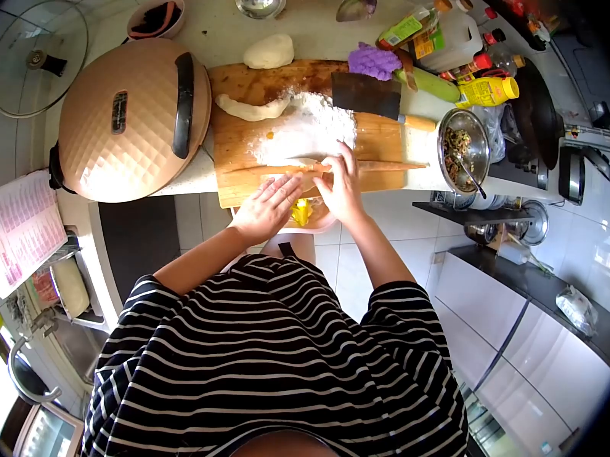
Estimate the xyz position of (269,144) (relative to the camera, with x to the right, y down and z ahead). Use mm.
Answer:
(-68, -163, 430)

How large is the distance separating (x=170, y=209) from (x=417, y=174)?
1.132 metres

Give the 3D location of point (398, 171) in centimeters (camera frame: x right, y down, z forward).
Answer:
(21.2, -12.6, 48.5)

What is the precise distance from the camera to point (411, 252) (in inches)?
63.83

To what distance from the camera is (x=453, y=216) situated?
768 millimetres

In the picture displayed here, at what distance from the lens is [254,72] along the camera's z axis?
383 millimetres

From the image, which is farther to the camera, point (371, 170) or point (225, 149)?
point (371, 170)

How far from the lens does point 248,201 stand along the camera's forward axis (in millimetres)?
412

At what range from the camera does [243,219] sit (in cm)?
40.5

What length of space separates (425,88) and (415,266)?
1.435 metres

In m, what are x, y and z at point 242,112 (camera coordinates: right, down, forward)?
(-0.112, -0.215, 0.382)

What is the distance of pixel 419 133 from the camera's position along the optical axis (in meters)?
0.499

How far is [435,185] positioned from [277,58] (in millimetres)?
487

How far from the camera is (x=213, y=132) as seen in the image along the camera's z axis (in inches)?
16.01

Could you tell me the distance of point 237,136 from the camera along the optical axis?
413 millimetres

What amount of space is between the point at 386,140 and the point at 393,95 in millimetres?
103

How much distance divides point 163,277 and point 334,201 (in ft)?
1.025

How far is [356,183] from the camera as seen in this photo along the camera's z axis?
416mm

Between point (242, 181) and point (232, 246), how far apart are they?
137mm
